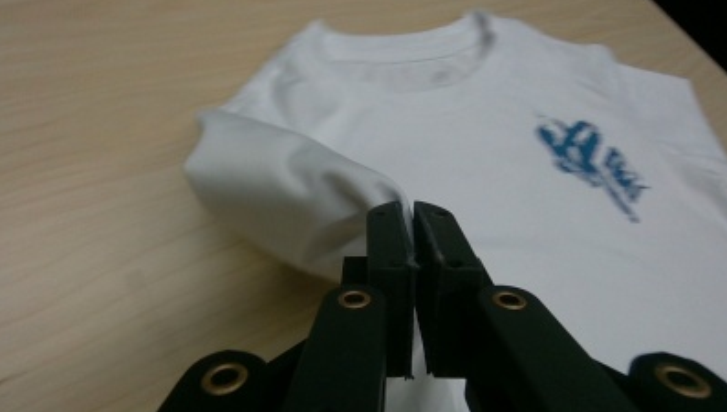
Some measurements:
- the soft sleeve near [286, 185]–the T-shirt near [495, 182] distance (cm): 14
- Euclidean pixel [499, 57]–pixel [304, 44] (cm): 14
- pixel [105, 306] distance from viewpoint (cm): 13
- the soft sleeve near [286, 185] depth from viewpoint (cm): 11
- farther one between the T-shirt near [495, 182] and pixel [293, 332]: T-shirt near [495, 182]
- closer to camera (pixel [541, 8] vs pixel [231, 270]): pixel [231, 270]
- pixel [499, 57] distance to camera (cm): 28
